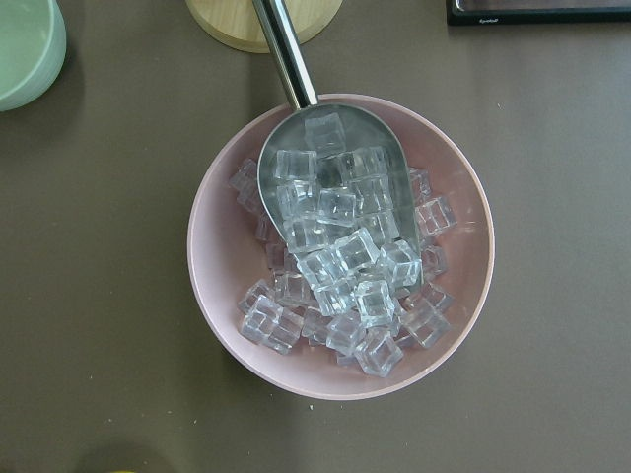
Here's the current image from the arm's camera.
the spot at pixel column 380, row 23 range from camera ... 16.0 inches
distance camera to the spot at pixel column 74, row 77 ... 16.2 inches
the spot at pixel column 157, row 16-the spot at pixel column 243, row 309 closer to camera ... the spot at pixel column 243, row 309
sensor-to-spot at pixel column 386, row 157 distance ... 11.8 inches
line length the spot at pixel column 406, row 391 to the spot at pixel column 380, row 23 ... 12.6 inches
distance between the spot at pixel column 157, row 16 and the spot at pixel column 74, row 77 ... 3.7 inches
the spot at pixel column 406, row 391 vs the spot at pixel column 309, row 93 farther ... the spot at pixel column 406, row 391
